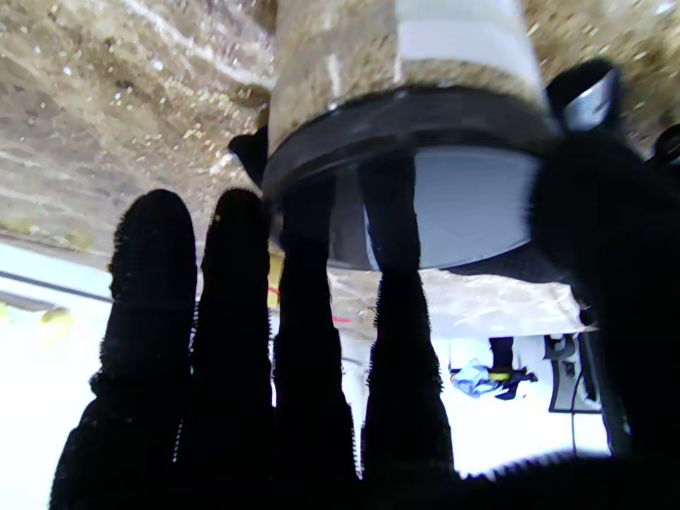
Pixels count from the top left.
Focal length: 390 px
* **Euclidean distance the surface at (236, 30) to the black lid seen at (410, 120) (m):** 0.115
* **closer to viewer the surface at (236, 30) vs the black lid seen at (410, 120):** black lid seen at (410, 120)
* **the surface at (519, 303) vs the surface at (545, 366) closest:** surface at (519, 303)
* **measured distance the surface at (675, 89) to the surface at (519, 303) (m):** 0.418
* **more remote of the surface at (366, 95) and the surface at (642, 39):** surface at (642, 39)
